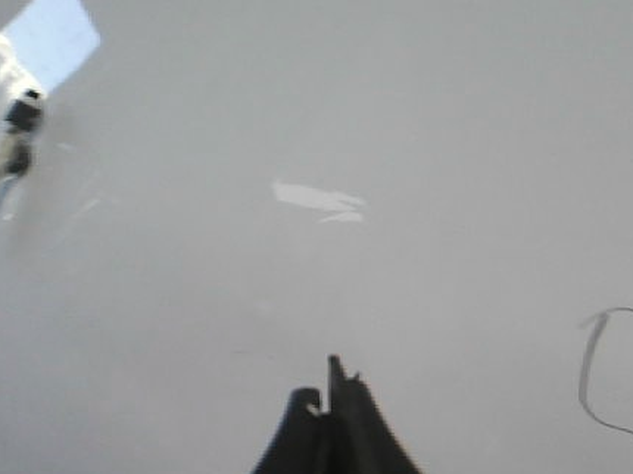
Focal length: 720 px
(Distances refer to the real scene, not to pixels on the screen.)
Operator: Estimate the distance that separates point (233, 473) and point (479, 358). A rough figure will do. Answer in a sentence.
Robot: The actual distance between point (233, 473) and point (479, 358) is close to 19 cm.
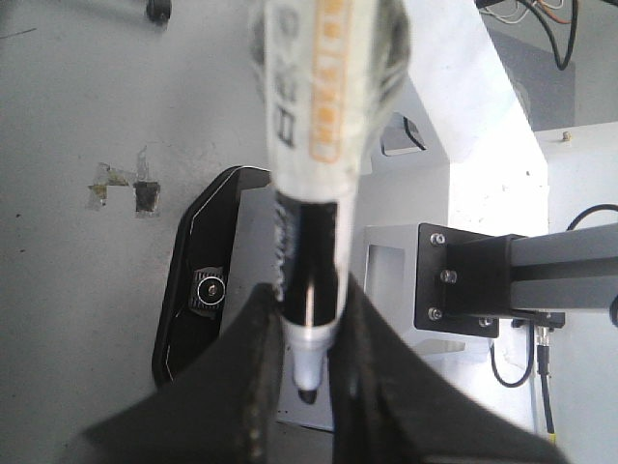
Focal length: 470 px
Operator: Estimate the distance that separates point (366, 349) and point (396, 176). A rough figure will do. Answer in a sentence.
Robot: The actual distance between point (366, 349) and point (396, 176) is close to 46 cm.
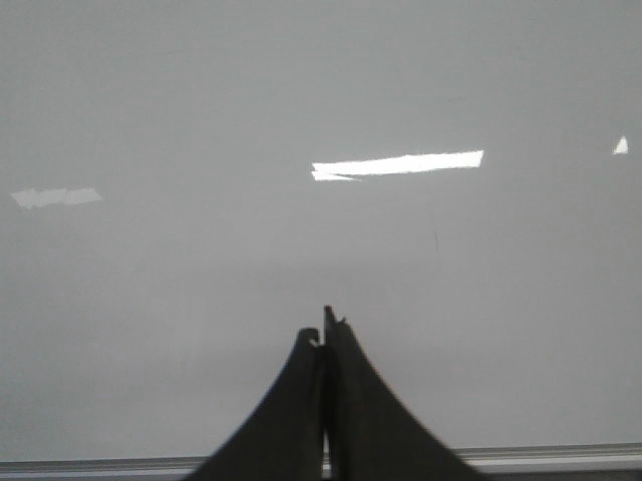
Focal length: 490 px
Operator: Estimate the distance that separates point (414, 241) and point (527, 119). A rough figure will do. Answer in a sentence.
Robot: The actual distance between point (414, 241) and point (527, 119) is close to 11 cm.
